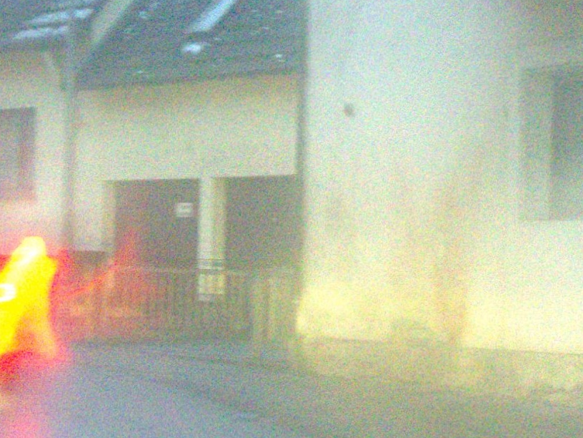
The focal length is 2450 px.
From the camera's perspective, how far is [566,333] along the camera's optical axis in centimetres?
1926

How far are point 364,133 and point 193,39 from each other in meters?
11.5

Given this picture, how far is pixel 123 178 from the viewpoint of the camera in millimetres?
34863

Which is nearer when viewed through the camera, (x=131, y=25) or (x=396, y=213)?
(x=396, y=213)

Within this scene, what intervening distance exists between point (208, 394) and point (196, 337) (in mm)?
8350

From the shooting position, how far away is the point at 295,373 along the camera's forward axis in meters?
23.3

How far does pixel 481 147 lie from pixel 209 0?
14.6 meters

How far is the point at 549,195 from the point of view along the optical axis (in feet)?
65.2

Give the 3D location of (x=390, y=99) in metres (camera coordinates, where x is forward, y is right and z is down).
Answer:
(22.02, 0.88, -1.06)

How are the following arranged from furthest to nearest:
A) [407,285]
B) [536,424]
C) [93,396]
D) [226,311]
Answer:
[226,311] > [407,285] > [93,396] > [536,424]

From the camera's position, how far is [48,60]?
3640cm

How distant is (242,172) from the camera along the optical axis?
32912mm

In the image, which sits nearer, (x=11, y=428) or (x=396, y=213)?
(x=11, y=428)

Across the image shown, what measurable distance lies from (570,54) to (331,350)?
15.1 feet

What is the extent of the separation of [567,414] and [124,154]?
16.8 m

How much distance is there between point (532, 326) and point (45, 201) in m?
17.3

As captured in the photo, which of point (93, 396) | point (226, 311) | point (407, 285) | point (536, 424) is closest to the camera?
point (536, 424)

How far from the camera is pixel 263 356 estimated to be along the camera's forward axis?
2449 cm

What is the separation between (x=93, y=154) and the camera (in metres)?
35.1

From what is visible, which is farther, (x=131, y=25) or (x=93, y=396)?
(x=131, y=25)

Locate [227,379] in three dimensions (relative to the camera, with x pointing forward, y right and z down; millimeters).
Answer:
(21624, -562, 1410)

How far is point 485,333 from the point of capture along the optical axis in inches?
804

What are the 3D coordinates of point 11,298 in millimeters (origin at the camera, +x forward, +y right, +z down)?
(19775, -2266, 644)
